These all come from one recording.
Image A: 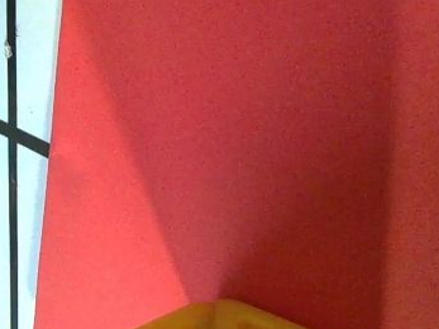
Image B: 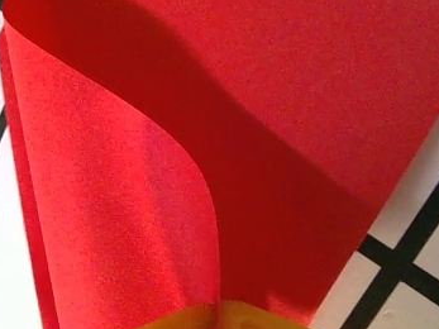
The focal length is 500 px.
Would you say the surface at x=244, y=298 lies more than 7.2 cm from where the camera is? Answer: Yep.
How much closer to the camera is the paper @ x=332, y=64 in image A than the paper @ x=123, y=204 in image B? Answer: 4.0 cm.
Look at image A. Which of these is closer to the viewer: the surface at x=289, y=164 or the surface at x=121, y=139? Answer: The surface at x=289, y=164.
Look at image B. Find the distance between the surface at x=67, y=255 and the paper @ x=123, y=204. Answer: 2.1 cm.
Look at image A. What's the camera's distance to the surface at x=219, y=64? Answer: 8.3 cm.
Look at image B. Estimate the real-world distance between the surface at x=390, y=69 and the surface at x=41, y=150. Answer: 8.1 cm.
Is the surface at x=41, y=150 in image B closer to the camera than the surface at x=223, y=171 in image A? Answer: Nope.
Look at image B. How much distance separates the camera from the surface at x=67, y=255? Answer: 11.8 cm.
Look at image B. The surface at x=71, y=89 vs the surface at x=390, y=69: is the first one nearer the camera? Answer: Nope.
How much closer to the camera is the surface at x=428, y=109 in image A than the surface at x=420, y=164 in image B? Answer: 2.5 cm.
